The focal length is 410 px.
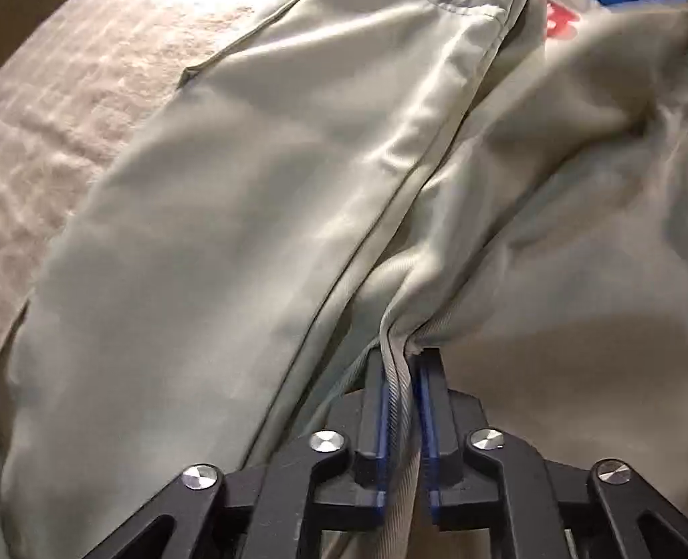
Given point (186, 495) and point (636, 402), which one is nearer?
point (186, 495)

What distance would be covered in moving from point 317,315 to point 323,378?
0.060ft

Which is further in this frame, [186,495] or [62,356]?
[62,356]

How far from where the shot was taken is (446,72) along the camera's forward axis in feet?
0.46

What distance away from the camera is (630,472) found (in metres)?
0.06

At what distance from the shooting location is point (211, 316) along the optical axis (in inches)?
5.06

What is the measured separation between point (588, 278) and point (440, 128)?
3.02 inches

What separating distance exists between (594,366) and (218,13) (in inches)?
11.34

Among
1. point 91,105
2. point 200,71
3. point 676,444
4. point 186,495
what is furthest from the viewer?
point 91,105

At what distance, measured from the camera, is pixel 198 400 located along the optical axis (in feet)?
0.39

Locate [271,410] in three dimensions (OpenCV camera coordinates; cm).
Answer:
(-2.2, 3.8, 11.3)

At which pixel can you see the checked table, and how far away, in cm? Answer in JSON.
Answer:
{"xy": [85, 61], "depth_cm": 23.3}

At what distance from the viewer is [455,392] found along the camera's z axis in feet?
0.33

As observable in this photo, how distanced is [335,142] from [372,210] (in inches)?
1.41

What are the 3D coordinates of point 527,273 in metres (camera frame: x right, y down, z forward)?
(0.063, -0.002, 0.133)

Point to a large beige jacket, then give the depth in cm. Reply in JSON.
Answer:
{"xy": [288, 184], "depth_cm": 14.2}

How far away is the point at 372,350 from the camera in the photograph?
11.4 cm

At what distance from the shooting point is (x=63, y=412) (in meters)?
0.12

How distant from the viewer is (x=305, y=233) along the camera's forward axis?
0.13 metres
